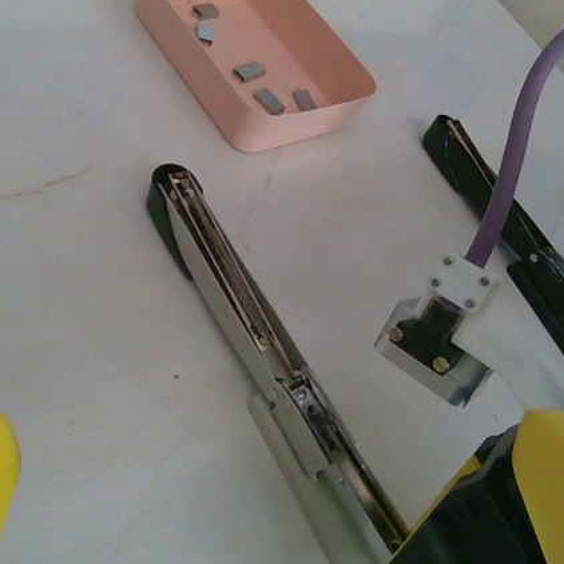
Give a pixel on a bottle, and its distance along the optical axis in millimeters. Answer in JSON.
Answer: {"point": null, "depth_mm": null}
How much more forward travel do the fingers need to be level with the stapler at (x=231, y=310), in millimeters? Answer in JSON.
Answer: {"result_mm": 162}
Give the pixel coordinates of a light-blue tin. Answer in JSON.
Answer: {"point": null}
